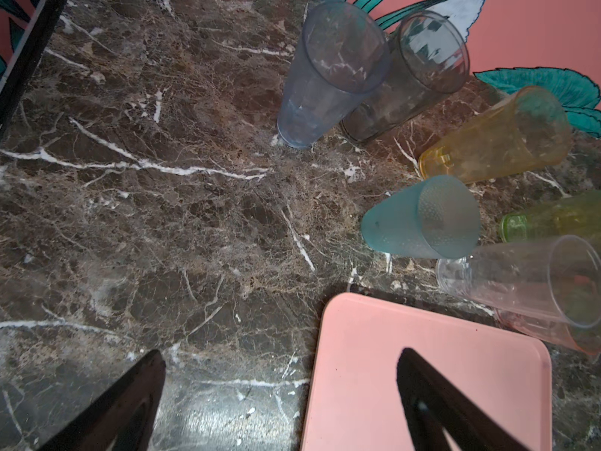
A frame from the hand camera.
Question: how far should the hand go to the side and up or down to be in front of the tall bluish translucent tumbler seen at (322, 102)
(Unit: cm) Answer in JSON. Count right and down as positive.
Answer: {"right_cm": 4.4, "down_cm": -7.2}

Question: Side of the dimpled teal-grey tumbler seen at (425, 223) with respect to the end effector: left or right? Answer in JSON.
Answer: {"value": "right"}

Question: How far is it, along the gripper's heading, from the fingertips to the salmon-pink tray seen at (494, 362)? (Unit: cm) Answer in JSON.
Answer: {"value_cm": 17.9}

